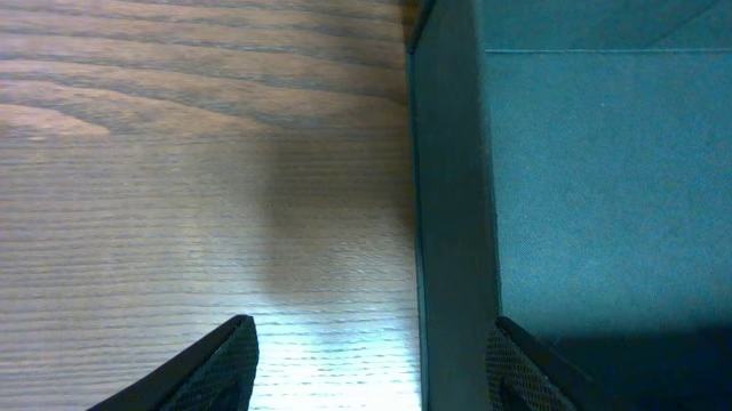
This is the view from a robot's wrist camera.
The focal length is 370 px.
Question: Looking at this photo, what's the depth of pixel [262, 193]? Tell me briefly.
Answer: Along the camera's viewing axis, pixel [262, 193] is 174 millimetres out.

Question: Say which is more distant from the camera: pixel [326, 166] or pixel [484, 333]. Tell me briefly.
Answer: Of pixel [326, 166] and pixel [484, 333], the one sitting further away is pixel [326, 166].

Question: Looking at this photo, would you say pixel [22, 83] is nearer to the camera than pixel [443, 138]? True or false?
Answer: False

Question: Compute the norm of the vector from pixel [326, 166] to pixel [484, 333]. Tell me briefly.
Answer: Measured point to point, pixel [326, 166] and pixel [484, 333] are 104 millimetres apart.

